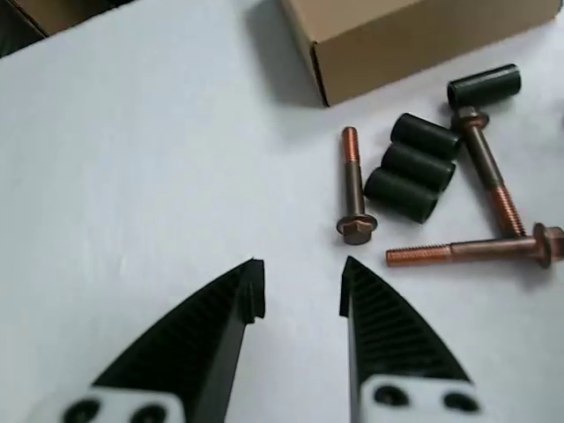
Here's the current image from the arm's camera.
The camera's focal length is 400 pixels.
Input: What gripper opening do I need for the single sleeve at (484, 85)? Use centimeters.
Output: ~1.9 centimeters
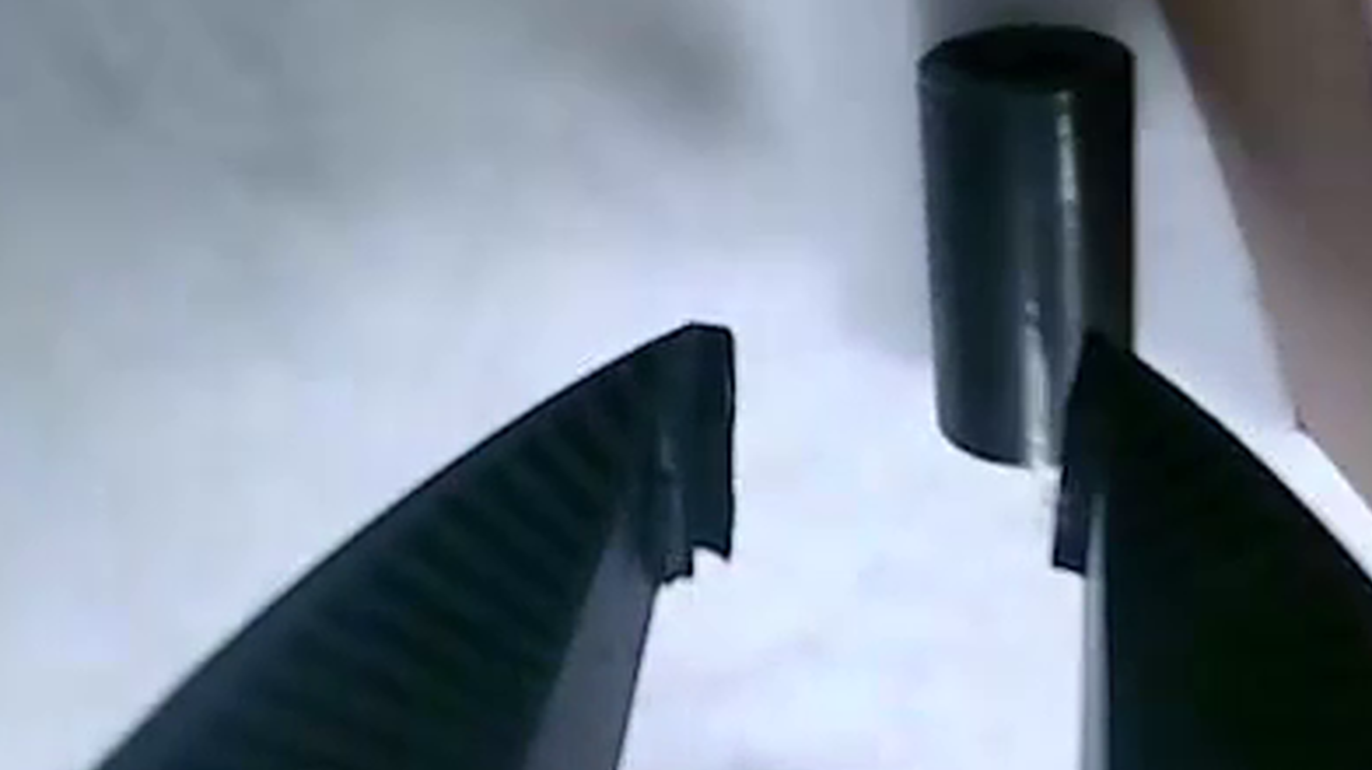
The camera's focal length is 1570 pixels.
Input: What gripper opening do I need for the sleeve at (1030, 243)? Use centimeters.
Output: ~1.8 centimeters
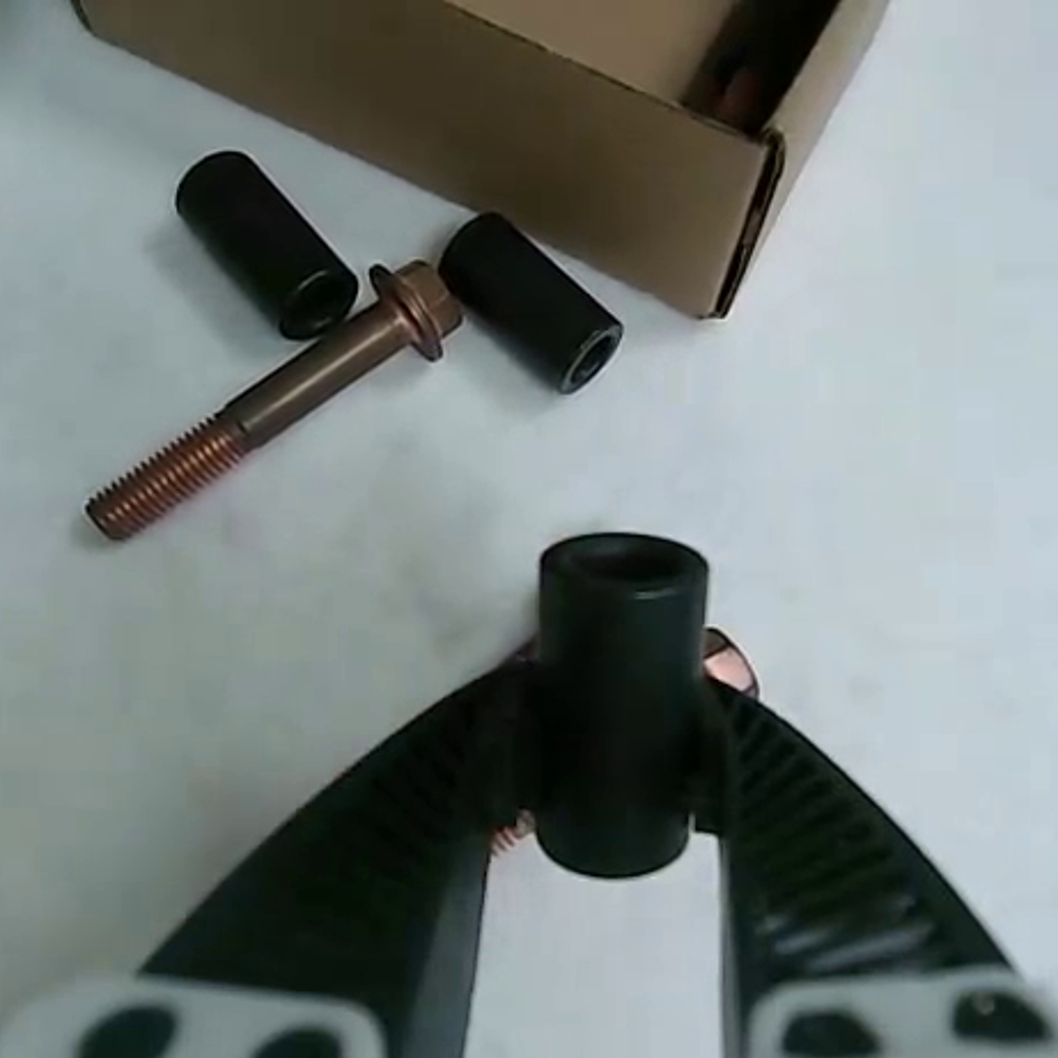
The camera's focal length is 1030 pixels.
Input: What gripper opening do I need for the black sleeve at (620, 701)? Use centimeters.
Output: ~2.0 centimeters
